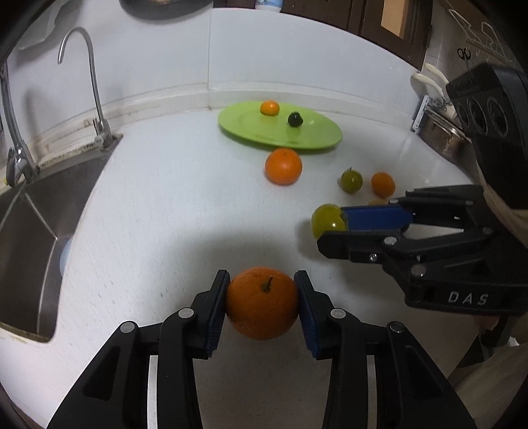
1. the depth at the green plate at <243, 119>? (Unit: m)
About 0.327m.
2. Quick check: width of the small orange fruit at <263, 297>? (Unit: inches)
About 1.4in, judging by the image.
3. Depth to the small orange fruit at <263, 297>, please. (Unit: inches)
Roughly 3.5in from the viewpoint.
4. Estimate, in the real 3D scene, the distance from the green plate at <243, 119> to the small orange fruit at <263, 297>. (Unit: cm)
Looks like 32.5cm.
